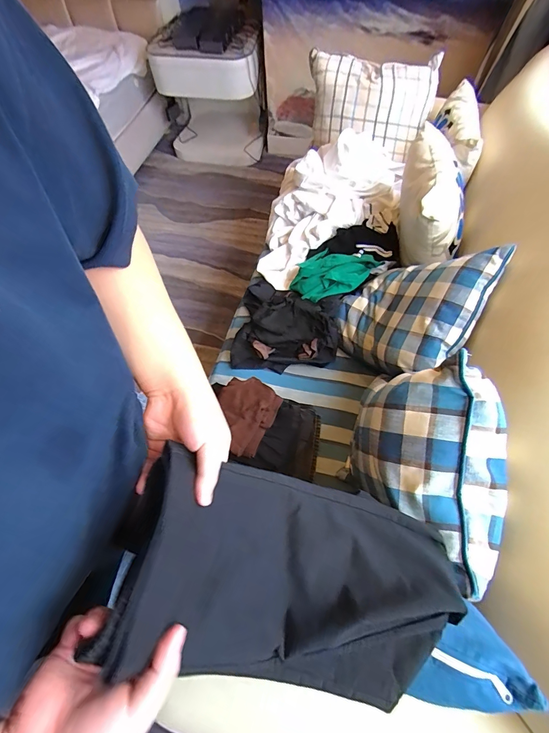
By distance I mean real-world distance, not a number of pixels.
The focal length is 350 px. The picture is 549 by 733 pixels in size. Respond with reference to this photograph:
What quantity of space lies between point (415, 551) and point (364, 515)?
0.073 m

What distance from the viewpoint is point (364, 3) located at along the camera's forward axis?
159.0 centimetres

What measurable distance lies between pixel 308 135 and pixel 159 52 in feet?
2.791

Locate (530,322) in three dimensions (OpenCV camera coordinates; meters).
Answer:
(0.519, -0.089, 0.696)

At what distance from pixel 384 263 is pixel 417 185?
8.69 inches

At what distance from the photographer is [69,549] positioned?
0.994 ft

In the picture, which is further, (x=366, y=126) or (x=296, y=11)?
(x=296, y=11)

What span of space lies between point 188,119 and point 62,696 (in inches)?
111.83

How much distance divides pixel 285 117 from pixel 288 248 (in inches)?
54.94

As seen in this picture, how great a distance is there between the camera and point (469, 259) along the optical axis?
2.562 ft

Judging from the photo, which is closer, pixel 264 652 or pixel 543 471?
pixel 264 652

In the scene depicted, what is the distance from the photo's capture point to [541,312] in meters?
0.691

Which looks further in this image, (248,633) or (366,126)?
(366,126)

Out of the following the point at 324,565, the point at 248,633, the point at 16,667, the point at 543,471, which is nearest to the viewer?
the point at 16,667

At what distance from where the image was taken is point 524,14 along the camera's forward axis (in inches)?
55.10

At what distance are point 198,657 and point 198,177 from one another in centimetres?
238.5

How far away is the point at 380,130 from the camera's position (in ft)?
4.008

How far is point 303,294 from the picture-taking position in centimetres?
110.7

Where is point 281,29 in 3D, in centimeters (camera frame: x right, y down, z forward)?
(3.6, -164.1, 174.3)

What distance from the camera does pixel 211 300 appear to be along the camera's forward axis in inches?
67.83

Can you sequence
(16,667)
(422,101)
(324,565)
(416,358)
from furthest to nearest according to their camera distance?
(422,101) > (416,358) > (324,565) > (16,667)

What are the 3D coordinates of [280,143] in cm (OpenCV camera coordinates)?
(4.2, -134.8, 214.3)

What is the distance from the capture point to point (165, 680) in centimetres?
26.5
